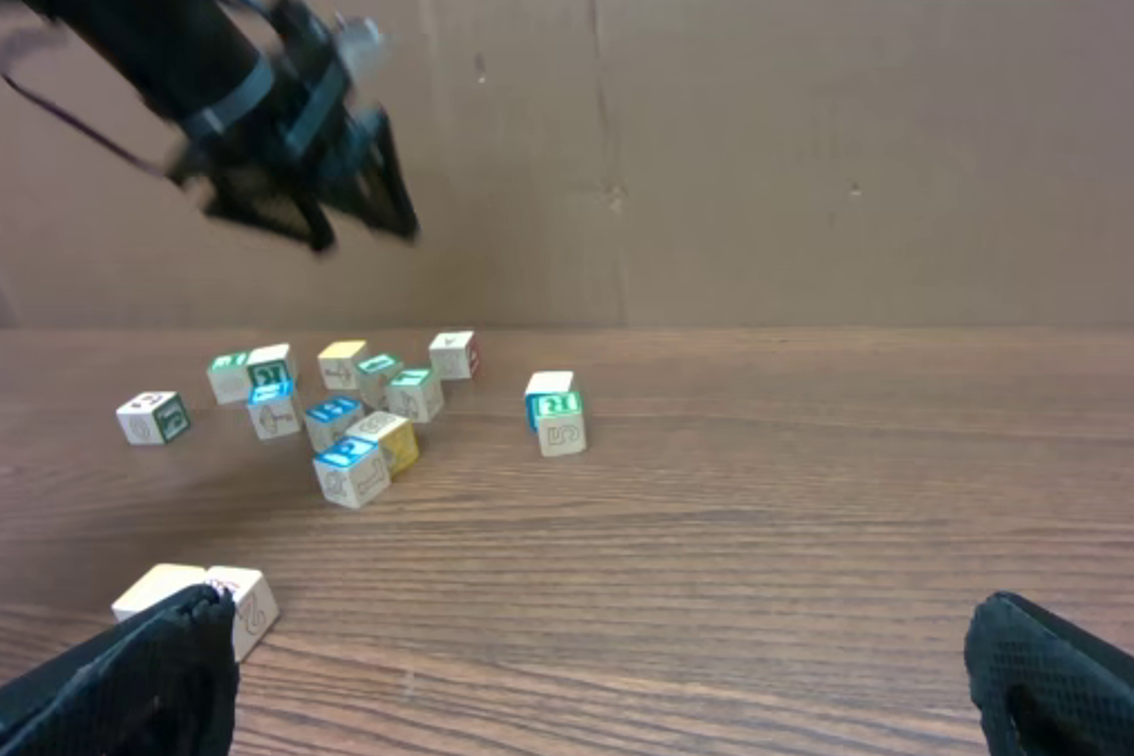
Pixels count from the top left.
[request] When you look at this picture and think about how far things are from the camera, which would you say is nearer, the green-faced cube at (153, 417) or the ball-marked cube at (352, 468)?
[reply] The ball-marked cube, I think.
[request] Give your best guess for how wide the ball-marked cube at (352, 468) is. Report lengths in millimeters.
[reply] My estimate is 39 mm.
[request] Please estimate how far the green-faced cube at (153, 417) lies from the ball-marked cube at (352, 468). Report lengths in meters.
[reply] Somewhere around 0.209 m.
